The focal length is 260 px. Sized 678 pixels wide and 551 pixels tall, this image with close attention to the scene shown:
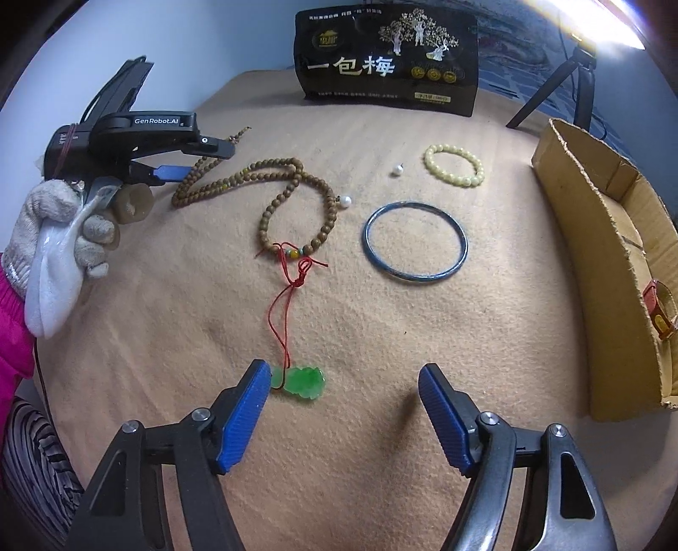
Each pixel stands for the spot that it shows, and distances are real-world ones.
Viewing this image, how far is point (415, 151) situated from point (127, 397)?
327 millimetres

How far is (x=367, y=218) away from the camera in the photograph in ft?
0.59

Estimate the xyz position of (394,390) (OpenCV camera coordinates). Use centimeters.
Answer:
(2.7, 4.9, 12.5)

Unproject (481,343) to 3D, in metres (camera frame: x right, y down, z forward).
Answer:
(0.079, 0.027, 0.130)

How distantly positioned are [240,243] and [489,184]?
0.21m

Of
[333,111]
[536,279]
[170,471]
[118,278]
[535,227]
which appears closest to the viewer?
[170,471]

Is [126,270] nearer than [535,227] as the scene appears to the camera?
No

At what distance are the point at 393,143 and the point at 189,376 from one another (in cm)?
26.6

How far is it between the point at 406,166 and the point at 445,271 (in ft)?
0.37

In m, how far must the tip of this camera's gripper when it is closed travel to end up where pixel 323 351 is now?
0.02

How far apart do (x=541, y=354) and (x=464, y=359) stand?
0.178ft

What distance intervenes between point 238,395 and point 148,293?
0.16 metres

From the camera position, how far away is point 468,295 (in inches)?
5.65

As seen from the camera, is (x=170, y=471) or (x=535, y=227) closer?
(x=170, y=471)

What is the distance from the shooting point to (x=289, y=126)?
0.27 metres

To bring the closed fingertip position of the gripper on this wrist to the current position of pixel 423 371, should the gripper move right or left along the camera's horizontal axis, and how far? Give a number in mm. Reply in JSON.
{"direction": "right", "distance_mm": 36}

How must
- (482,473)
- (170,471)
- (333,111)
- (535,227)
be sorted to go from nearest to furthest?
(482,473)
(170,471)
(535,227)
(333,111)

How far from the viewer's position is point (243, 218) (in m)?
0.20

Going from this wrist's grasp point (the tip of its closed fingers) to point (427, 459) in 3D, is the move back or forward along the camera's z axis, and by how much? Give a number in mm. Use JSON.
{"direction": "back", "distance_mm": 23}

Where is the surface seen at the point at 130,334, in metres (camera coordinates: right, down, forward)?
(-0.173, 0.033, 0.161)

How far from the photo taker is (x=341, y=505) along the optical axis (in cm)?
10.0

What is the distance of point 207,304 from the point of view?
162 mm

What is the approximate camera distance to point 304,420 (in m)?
0.12

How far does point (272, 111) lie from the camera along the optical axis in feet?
0.99

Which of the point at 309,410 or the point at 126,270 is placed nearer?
the point at 309,410

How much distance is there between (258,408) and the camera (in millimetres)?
98

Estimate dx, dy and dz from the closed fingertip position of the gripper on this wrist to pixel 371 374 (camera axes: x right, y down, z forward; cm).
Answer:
(1.5, 0.5, 0.2)
